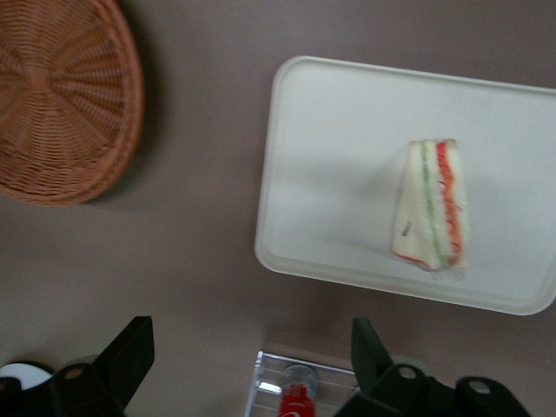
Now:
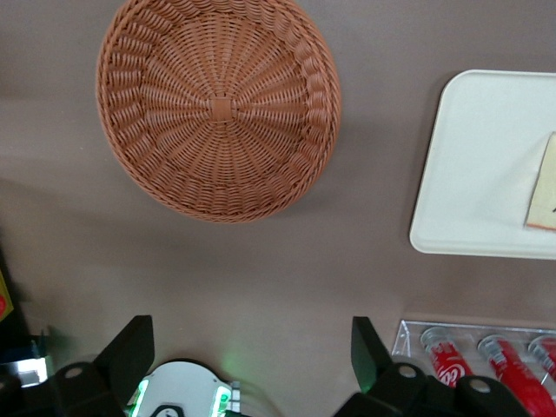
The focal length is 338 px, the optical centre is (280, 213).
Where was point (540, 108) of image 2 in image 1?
[392, 110]
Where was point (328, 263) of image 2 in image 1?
[174, 270]
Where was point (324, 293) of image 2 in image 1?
[173, 305]
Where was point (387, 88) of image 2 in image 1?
[218, 71]
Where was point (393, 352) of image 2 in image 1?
[257, 389]
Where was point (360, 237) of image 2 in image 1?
[206, 244]
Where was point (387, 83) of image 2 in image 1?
[217, 66]
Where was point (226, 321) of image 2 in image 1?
[74, 323]
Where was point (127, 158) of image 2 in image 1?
out of view
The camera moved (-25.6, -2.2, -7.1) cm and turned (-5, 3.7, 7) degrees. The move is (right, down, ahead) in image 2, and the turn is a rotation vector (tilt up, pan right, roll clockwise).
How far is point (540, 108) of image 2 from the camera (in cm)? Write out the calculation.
Same point in image 1: (392, 110)
Lens distortion: small
Without the rotation = (392, 110) rotated by (5, -3.7, -7) degrees = (356, 67)
Shift in x = 356 - 540 = -184 px
Pixels from centre = 356 - 280 = 76 px
Depth = (focal length * move right - pixels from centre * move ahead) / shift = (338 * (-25.6) - 76 * (-7.1)) / (-184) = (-8652.8 - (-539.6)) / (-184) = -8113.2 / (-184) = 44.1 cm
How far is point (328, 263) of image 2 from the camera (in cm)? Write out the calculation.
Same point in image 1: (174, 270)
Lens distortion: small
Without the rotation = (174, 270) rotated by (5, -3.7, -7) degrees = (157, 255)
Shift in x = 157 - 328 = -171 px
Pixels from centre = 157 - 280 = -123 px
Depth = (focal length * move right - pixels from centre * move ahead) / shift = (338 * (-25.6) - (-123) * (-7.1)) / (-171) = (-8652.8 - 873.3) / (-171) = -9526.1 / (-171) = 55.7 cm
